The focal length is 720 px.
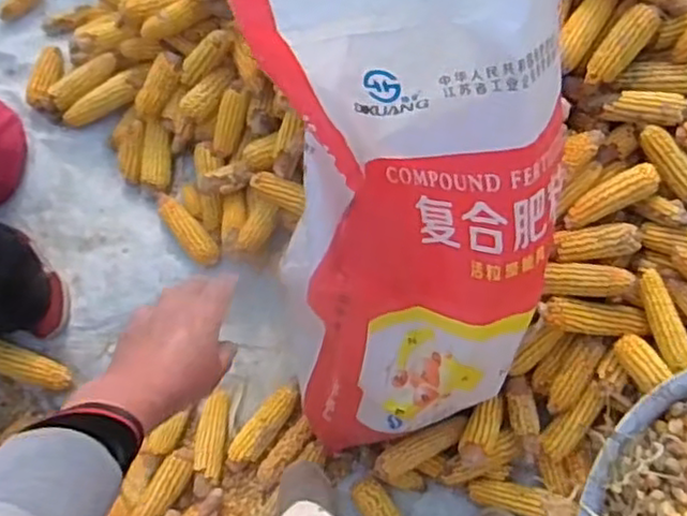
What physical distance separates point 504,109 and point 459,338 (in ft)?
1.094

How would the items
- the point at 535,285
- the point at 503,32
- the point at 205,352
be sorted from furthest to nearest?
the point at 535,285 → the point at 503,32 → the point at 205,352

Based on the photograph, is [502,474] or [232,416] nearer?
[502,474]

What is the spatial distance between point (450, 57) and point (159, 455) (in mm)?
910

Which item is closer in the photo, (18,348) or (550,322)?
(550,322)

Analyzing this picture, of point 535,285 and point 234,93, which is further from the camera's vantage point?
point 234,93

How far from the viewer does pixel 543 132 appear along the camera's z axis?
87.4cm

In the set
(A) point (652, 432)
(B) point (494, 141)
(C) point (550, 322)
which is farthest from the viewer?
(C) point (550, 322)

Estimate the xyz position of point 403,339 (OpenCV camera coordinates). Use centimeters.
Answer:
(8.8, 11.4, 102.5)

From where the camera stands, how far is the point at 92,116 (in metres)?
1.521

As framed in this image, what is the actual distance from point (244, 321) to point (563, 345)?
597 millimetres

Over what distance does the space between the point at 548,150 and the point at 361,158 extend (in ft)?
0.805

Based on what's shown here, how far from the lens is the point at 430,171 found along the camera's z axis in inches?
36.35

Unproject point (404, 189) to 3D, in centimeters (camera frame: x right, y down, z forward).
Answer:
(8.4, -9.3, 95.1)

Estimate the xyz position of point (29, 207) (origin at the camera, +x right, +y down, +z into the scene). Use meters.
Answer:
(-0.631, -0.108, 1.535)

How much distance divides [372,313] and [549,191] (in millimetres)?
294

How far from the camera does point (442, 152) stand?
90.3 centimetres

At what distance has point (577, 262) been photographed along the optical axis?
1.099 metres

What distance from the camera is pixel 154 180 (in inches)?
57.98

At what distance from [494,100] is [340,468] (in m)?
0.768

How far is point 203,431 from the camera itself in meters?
1.339

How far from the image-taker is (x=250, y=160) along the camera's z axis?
133.4 cm

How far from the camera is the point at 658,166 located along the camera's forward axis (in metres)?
1.077
